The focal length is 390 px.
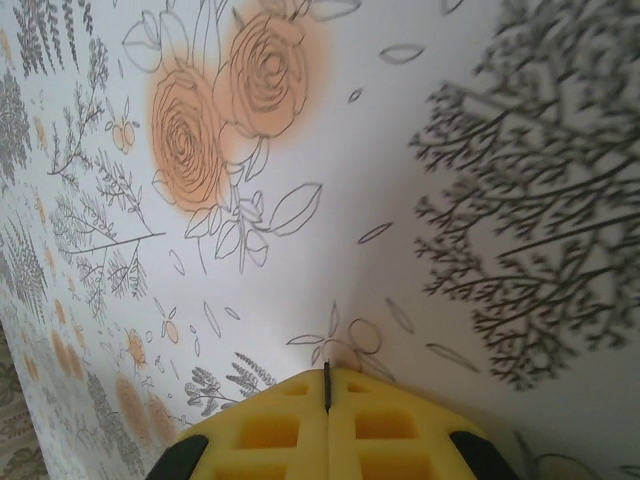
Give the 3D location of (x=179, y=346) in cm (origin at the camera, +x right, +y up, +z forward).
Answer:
(-5.6, -4.2, 15.2)

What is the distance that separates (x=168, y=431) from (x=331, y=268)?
14.9cm

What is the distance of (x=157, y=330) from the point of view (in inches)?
6.43

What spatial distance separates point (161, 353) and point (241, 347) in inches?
2.61

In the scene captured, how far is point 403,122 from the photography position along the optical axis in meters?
0.066

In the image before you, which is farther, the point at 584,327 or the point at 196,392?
the point at 196,392

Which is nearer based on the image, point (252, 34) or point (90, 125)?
point (252, 34)

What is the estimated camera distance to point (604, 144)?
49 mm

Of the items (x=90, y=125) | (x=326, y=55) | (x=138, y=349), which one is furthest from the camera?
(x=138, y=349)

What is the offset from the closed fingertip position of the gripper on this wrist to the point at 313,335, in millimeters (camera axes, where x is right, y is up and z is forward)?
(-4, 12, 2)

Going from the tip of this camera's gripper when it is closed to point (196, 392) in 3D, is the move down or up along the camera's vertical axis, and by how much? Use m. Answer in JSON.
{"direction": "down", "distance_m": 0.024}

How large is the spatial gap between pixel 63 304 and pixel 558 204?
30.8cm

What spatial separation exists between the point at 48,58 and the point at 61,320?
0.629 feet

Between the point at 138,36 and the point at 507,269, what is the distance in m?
0.124

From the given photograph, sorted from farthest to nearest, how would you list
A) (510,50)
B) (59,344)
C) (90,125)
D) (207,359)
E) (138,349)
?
(59,344), (138,349), (90,125), (207,359), (510,50)

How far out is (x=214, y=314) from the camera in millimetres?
127

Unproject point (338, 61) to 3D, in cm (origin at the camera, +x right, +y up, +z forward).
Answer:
(0.3, 3.3, 7.2)

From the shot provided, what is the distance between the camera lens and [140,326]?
0.176 m

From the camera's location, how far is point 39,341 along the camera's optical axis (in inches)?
14.88

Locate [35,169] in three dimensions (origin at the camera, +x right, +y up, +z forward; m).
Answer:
(-0.179, 0.044, 0.240)

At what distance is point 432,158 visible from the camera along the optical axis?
0.211 ft

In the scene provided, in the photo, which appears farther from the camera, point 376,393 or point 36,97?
point 36,97

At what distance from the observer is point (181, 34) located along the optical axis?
0.104m

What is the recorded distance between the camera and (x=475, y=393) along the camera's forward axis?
0.069 m

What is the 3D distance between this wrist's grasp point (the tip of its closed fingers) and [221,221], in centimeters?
5.4

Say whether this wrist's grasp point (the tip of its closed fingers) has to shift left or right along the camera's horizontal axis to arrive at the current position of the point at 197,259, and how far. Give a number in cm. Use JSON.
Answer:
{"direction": "left", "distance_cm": 4.2}

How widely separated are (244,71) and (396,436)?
3.32 inches
